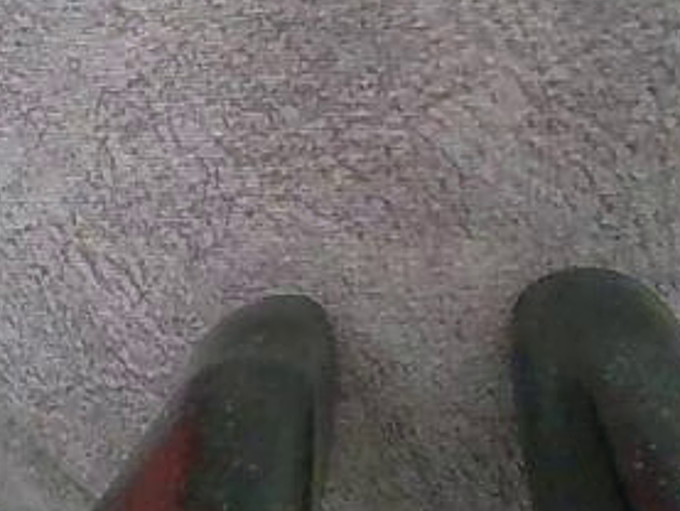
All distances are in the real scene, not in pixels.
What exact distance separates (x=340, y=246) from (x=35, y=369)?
0.045 metres

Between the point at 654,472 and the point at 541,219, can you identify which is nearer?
the point at 654,472

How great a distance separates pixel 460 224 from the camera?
10.4 cm

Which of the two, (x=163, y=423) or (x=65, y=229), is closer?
(x=163, y=423)

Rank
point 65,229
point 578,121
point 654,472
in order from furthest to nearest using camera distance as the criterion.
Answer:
point 65,229 → point 578,121 → point 654,472

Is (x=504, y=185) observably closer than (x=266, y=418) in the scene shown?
No

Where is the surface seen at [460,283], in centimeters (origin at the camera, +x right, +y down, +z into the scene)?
(1.3, 0.3, 10.5)

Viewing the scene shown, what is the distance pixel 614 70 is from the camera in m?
0.097

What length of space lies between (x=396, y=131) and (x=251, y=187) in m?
0.018

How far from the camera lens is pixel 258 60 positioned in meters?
0.108

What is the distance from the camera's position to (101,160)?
118 mm

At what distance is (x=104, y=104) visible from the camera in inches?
4.59

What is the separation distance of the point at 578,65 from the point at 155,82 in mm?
47

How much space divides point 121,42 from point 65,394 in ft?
0.144

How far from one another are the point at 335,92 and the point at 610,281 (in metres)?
0.035

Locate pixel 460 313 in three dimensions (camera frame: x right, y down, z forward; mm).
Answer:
(13, 6, 105)

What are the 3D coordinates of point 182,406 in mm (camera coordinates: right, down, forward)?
(-12, 11, 75)

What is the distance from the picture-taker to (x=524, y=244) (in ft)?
0.337

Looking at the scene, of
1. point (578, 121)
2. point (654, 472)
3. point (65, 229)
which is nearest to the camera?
point (654, 472)

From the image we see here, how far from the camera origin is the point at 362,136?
0.106 meters

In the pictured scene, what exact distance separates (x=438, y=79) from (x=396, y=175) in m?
0.011

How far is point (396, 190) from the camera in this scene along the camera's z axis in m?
0.106

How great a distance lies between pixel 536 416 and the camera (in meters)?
0.088
